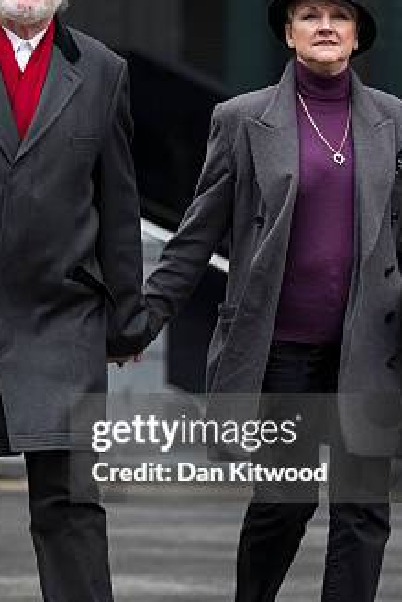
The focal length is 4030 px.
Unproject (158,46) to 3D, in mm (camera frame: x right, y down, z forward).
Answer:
(-343, -2065, 32692)

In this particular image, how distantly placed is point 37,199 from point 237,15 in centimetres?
2328

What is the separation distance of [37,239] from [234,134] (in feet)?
2.78

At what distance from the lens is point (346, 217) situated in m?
10.3

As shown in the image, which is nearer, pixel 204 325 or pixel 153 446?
pixel 153 446

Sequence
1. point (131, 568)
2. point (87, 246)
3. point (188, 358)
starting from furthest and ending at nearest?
point (188, 358) > point (131, 568) > point (87, 246)

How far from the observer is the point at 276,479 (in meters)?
10.4

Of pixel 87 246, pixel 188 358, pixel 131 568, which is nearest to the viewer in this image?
pixel 87 246

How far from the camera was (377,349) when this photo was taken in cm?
1016

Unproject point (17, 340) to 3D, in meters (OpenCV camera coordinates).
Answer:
(-0.45, 0.10, 9.90)

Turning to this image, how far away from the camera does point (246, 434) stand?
1030cm

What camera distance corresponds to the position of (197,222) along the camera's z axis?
34.6 ft

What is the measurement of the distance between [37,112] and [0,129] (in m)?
0.10

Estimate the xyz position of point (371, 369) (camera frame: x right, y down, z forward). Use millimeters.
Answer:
(430, 173, 10150)

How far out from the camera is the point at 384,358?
33.4 ft

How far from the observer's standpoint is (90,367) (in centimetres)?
995

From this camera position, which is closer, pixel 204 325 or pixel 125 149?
pixel 125 149

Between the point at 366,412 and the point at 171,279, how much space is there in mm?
637

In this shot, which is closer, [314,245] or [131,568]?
[314,245]

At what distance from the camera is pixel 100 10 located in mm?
32684

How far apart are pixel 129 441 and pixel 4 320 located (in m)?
0.47

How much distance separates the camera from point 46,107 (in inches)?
392

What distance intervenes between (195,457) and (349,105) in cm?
101
